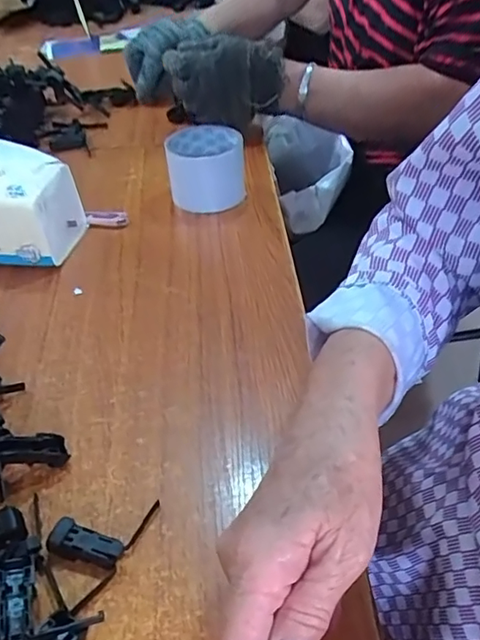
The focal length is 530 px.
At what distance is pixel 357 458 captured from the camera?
0.224 m

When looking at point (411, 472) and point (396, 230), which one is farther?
point (411, 472)

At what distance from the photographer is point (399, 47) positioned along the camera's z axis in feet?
2.455

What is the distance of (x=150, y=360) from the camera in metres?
0.439

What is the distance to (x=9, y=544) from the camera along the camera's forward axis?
0.299 meters

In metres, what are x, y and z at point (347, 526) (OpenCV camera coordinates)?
(0.044, 0.086, 0.206)

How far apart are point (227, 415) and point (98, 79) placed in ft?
3.009

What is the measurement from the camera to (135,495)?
0.335 meters

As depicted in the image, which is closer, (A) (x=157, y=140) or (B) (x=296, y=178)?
(A) (x=157, y=140)

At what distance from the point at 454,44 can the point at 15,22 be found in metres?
0.986

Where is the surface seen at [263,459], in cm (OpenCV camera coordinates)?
(1.7, 9.9, 35.8)

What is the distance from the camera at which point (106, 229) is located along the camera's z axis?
1.994 ft

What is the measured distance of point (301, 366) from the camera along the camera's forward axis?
0.424 m

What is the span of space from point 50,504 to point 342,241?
1.941 feet

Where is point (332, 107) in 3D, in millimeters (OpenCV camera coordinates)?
(119, -260, 732)

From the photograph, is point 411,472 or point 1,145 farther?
point 1,145

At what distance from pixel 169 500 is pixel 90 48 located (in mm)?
1047

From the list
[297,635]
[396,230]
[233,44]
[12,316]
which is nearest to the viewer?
[297,635]

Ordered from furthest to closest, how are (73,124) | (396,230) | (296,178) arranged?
(296,178) > (73,124) > (396,230)

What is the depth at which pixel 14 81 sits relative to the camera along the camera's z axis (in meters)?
0.803

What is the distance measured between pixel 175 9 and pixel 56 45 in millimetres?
292

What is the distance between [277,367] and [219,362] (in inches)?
1.89

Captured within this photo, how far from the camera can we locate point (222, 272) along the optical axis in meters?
0.528
